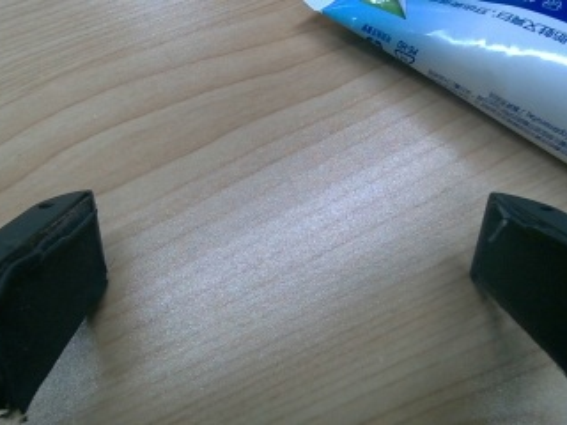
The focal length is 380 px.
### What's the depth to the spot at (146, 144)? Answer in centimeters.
around 11 cm

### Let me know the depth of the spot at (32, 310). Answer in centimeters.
around 6 cm

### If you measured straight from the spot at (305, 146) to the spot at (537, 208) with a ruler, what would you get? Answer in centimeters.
around 6 cm

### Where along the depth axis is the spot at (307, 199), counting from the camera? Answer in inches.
around 4 in

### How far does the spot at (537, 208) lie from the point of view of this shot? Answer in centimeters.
around 8 cm

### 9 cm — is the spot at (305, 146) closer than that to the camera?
no

